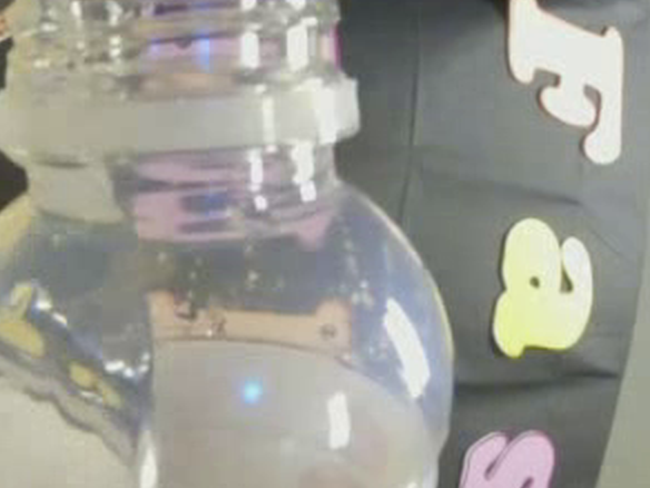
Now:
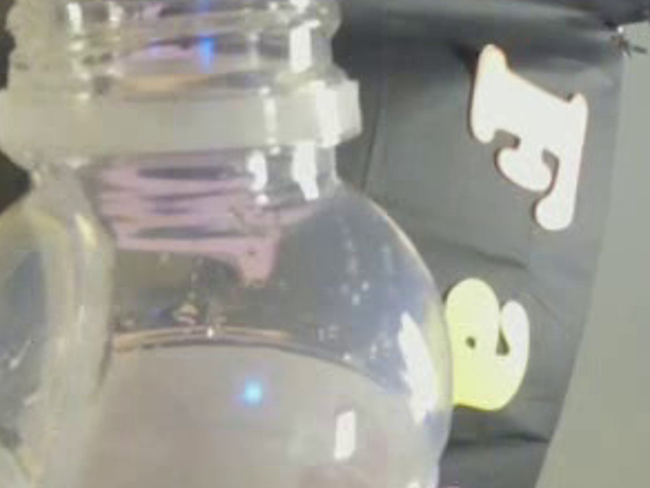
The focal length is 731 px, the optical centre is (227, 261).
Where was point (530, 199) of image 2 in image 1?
[577, 135]
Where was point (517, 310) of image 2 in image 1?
[576, 246]
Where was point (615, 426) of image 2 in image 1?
out of view
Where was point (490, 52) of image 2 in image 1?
out of view
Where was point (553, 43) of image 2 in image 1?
out of view
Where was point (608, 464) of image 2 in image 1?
out of view
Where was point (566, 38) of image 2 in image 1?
out of view
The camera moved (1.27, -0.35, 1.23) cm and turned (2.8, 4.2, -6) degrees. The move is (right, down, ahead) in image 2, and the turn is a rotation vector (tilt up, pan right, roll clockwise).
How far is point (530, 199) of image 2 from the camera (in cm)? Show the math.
In image 1: (577, 135)
Lens distortion: too large to triangulate
Depth ≈ 128.6 cm
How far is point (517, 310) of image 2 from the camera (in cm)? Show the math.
In image 1: (576, 246)
Lens distortion: too large to triangulate
Depth ≈ 129.0 cm
